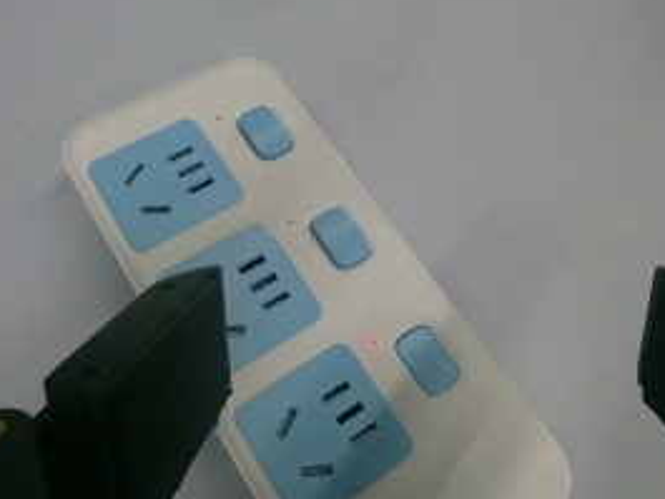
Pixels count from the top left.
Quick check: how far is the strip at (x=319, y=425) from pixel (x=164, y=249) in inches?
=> 2.5 inches
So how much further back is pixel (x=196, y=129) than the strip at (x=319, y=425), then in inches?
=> 1.3 inches
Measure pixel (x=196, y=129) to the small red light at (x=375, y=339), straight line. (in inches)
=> 3.3 inches
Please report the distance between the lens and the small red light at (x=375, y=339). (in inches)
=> 5.8 inches
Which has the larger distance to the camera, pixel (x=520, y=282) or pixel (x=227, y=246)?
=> pixel (x=520, y=282)
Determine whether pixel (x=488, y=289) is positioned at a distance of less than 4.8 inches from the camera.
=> no
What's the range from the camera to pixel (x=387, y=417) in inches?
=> 5.5 inches
